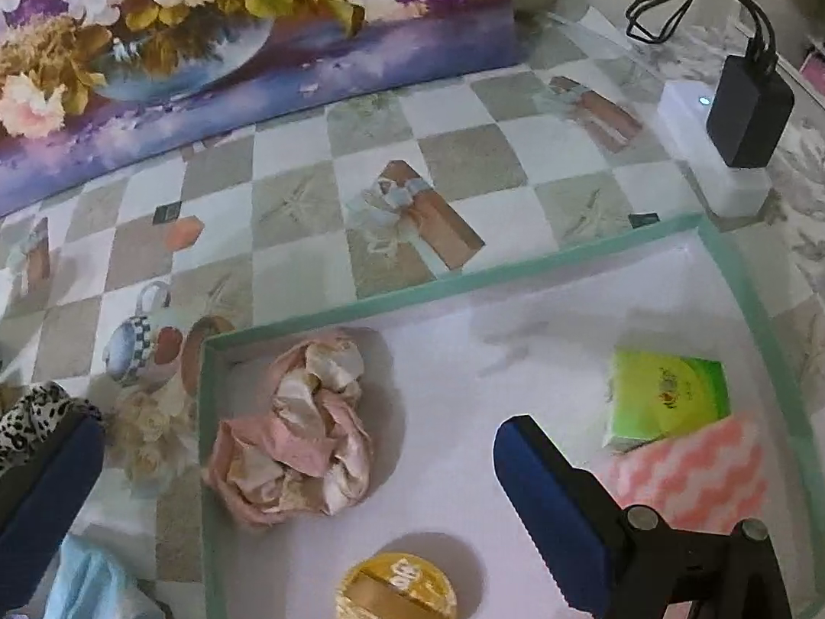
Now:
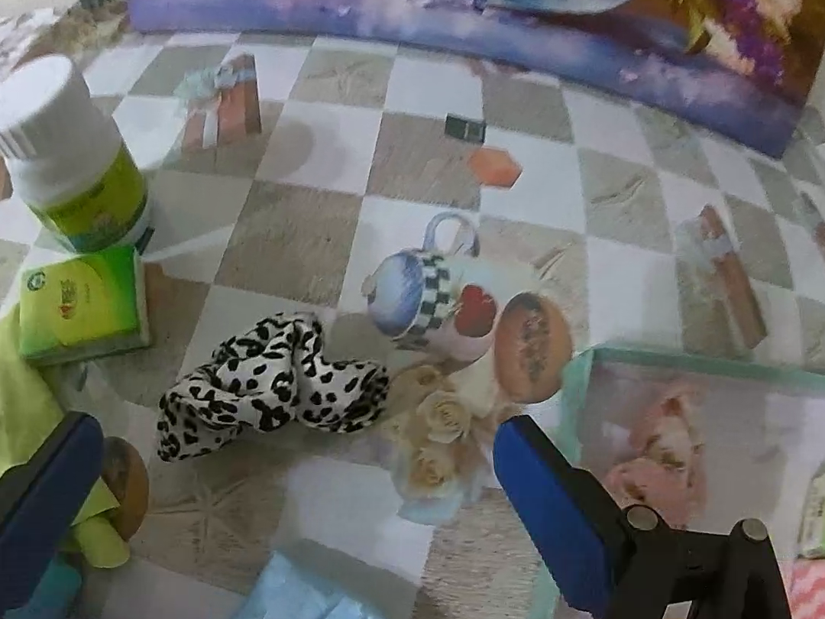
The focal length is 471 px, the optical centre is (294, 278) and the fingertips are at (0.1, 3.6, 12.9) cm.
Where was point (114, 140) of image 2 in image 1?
out of view
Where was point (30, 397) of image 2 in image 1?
out of view
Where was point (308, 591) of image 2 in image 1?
[76, 552]
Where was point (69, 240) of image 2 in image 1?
out of view
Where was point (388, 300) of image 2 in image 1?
[115, 358]
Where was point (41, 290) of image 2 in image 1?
out of view
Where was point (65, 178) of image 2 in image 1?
out of view
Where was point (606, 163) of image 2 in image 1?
[278, 181]
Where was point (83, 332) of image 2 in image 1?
out of view
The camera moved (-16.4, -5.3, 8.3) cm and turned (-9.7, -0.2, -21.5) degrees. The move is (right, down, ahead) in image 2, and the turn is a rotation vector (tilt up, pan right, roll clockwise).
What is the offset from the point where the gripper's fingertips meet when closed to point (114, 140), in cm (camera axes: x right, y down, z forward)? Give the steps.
Same point in image 1: out of view, so can't triangulate
Estimated depth ~ 20.0 cm
Right of the camera ~ -8.3 cm
Down from the camera ~ -6.4 cm
Offset = (right, down, depth) - fingertips = (-8.3, -6.4, 20.0) - (0.1, 3.6, 12.9) = (-8.4, -10.0, 7.1) cm
Between the fingers? no
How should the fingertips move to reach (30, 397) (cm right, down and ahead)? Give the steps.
Same point in image 1: out of view, so can't triangulate
Estimated depth ~ 18.7 cm
Right of the camera ~ -12.1 cm
Down from the camera ~ 5.5 cm
Offset = (right, down, depth) - fingertips = (-12.1, 5.5, 18.7) - (0.1, 3.6, 12.9) = (-12.2, 1.9, 5.8) cm
Between the fingers? no
